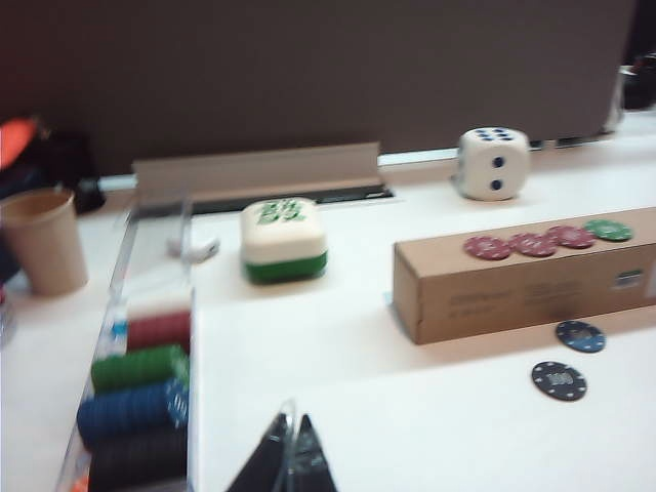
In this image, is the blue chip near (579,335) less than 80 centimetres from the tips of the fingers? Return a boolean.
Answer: True
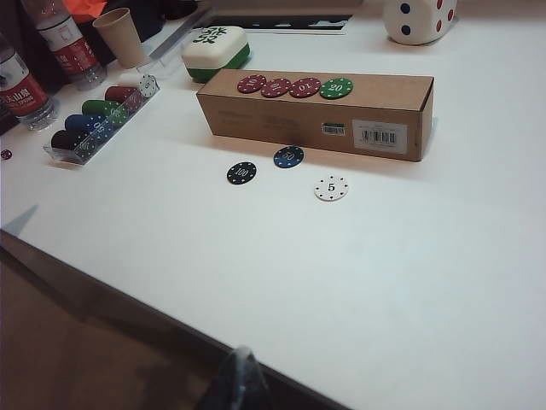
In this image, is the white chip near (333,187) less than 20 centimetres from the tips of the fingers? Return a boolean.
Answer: False
